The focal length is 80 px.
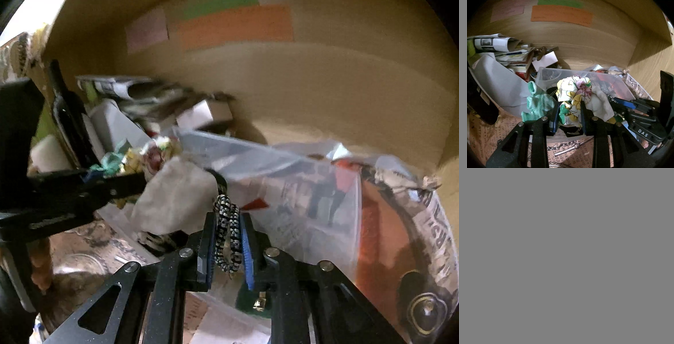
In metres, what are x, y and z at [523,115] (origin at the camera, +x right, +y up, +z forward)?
(-0.056, -0.038, 0.078)

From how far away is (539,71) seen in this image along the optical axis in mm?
169

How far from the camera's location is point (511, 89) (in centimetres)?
15.4

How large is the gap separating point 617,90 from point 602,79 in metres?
0.068

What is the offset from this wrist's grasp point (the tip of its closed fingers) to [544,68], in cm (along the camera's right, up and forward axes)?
(-6.2, 7.0, 5.2)

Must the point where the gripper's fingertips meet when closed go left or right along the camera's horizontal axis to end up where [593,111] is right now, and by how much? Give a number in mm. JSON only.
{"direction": "right", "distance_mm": 34}

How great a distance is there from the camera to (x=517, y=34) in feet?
0.610

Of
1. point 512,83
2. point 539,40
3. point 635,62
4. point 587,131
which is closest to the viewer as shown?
point 587,131

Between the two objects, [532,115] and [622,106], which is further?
[622,106]

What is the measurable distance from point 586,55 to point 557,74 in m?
0.167

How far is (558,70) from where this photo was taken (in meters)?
0.195

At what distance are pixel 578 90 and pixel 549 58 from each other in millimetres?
145

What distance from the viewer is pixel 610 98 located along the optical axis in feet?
0.532

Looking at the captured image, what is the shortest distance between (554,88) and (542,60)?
0.281ft

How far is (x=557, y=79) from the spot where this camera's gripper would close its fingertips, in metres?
0.119

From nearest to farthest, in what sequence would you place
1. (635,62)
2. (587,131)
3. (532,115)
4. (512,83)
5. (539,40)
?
(587,131), (532,115), (512,83), (539,40), (635,62)

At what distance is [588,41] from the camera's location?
0.882 feet

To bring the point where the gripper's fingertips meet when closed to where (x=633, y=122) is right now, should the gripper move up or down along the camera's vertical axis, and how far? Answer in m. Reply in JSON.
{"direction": "down", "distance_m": 0.027}

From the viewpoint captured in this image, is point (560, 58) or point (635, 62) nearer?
point (560, 58)

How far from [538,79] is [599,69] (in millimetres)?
299

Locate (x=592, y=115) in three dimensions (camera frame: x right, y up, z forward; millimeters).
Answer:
(26, -37, 84)

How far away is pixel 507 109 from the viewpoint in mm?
139

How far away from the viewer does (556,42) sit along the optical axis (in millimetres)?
251

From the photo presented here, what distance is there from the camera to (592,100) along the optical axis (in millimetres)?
114

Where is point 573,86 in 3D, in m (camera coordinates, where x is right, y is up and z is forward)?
(0.004, -0.004, 0.116)

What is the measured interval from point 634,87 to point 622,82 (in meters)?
0.236
